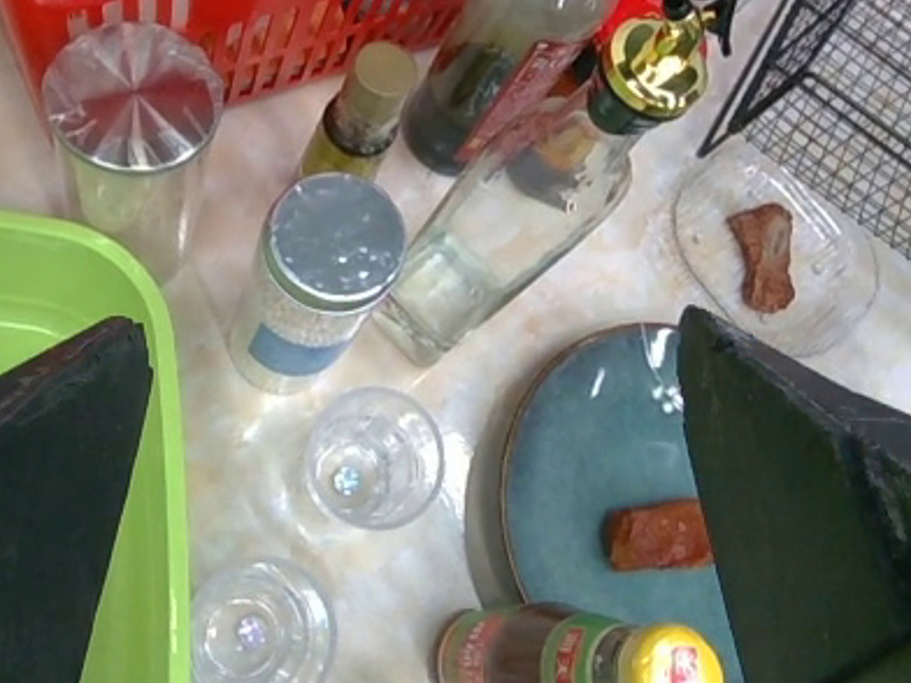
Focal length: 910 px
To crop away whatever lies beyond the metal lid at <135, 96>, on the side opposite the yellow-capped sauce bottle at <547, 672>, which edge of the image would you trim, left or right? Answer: left
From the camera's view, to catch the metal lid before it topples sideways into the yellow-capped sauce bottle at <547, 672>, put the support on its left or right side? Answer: right
